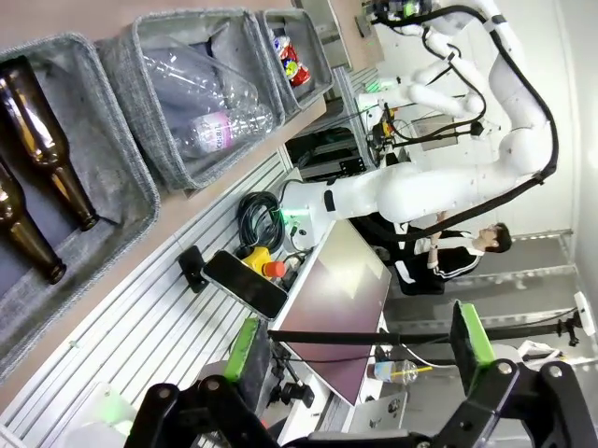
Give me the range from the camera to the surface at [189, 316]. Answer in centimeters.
63.0

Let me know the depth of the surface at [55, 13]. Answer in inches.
10.7

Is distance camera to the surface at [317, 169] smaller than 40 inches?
No

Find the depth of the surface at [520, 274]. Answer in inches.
120.1

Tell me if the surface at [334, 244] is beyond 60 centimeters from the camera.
Yes

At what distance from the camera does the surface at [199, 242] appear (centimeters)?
67.8

